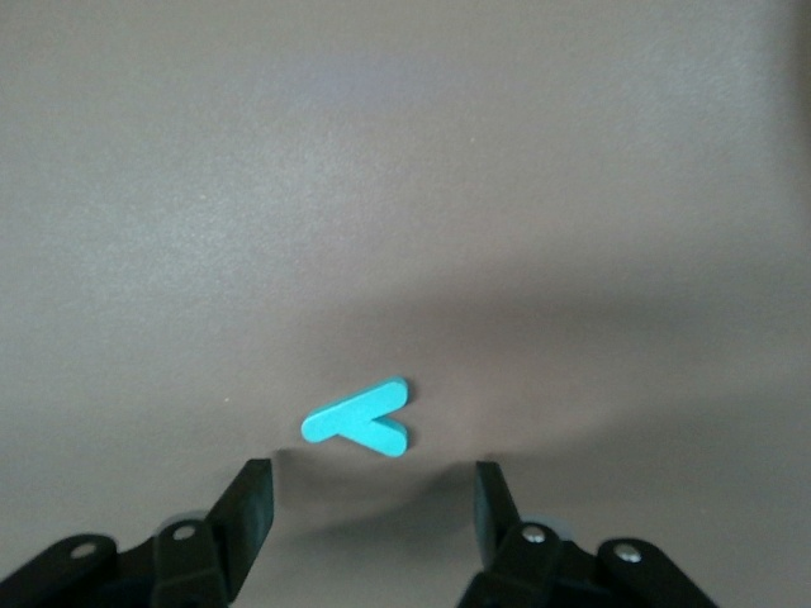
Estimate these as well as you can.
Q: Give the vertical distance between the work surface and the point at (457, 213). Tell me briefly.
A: Its height is 0.0 cm.
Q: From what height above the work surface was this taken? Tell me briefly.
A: The camera is at 15.5 cm.
